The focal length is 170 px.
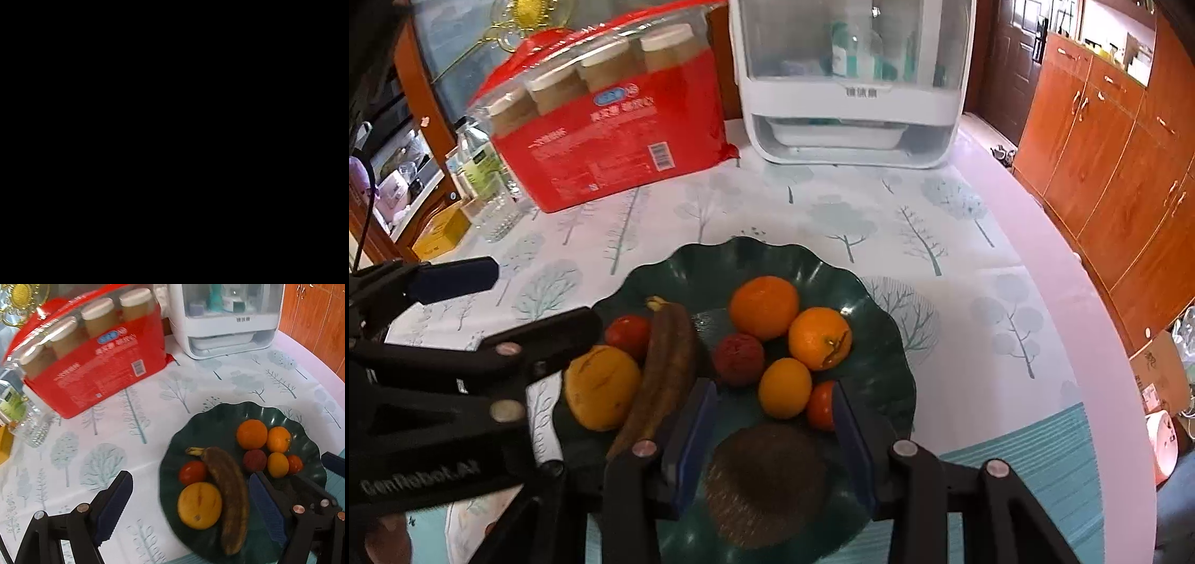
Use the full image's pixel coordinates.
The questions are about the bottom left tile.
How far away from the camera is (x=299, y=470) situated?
185 millimetres

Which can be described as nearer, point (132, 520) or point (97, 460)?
point (132, 520)

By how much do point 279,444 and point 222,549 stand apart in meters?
0.159

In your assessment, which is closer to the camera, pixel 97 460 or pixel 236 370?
pixel 97 460

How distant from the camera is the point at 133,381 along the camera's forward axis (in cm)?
35.6

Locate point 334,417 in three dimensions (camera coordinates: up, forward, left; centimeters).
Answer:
(1.6, 23.3, -33.1)

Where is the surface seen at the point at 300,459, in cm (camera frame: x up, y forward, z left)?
(-5.2, 19.8, -18.9)

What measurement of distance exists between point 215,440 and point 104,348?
9.42 inches

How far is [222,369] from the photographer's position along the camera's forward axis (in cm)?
34.6

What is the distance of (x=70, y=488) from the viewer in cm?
25.2

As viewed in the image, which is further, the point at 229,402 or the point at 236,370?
the point at 236,370

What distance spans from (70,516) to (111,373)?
289mm

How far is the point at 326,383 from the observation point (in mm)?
284

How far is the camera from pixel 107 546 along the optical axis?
193 mm

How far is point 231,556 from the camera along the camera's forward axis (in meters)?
0.150

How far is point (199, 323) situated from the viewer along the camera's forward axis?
278 mm

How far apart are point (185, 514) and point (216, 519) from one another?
0.036 metres
